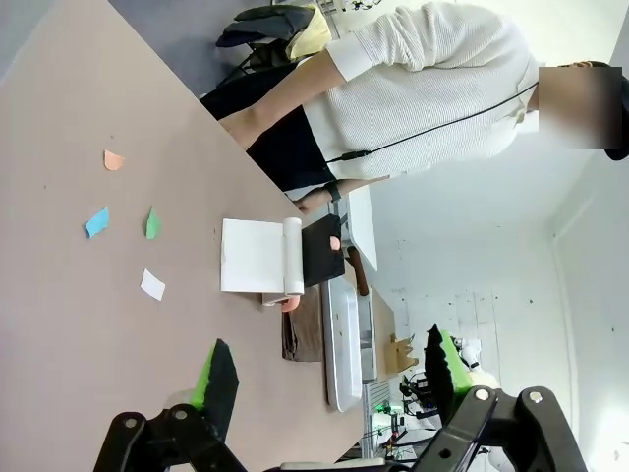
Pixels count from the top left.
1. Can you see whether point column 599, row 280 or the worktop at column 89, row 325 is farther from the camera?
Point column 599, row 280
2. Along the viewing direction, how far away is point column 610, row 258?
About 2361mm
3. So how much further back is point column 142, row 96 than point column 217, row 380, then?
About 214mm
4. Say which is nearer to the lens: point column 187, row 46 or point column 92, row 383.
Point column 92, row 383
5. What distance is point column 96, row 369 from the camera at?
About 247mm
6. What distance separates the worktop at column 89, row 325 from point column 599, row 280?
About 3649mm
